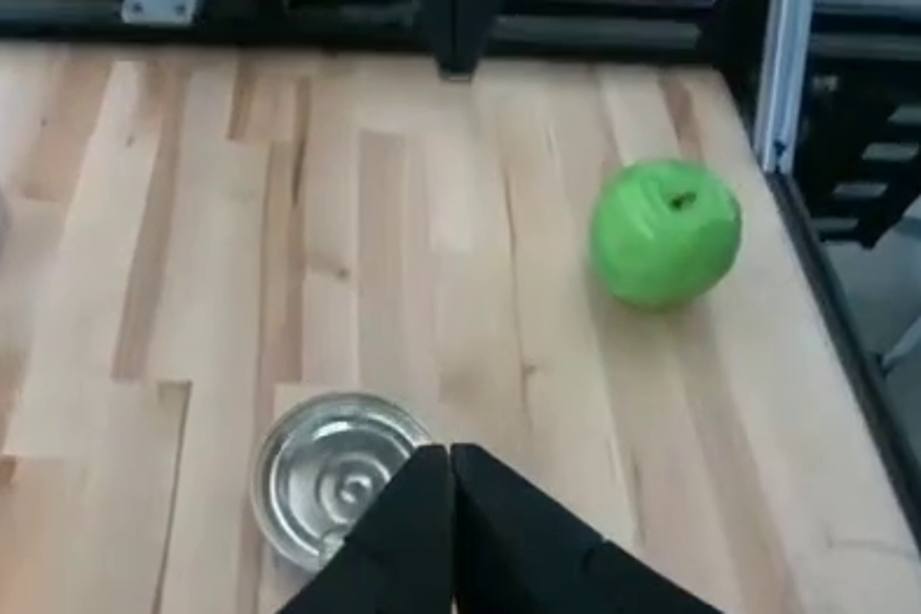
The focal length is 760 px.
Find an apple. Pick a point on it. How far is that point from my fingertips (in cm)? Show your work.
Where the fingertips would meet: pixel (452, 472), depth ≈ 11.0 cm
Apple: pixel (664, 228), depth ≈ 39.2 cm
Ahead = object depth − fingertip depth = 39.2 − 11.0 = 28.2 cm
Right of the fingertips ≈ 13.6 cm
Down from the fingertips ≈ -7.7 cm
Straight-line distance = √(ahead² + right² + down²) = √(28.2² + 13.6² + (-7.7)²) = 32.2 cm
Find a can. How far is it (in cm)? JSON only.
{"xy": [340, 441], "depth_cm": 37.7}
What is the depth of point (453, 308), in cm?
43.6
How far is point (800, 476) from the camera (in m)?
0.39
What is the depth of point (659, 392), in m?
0.41
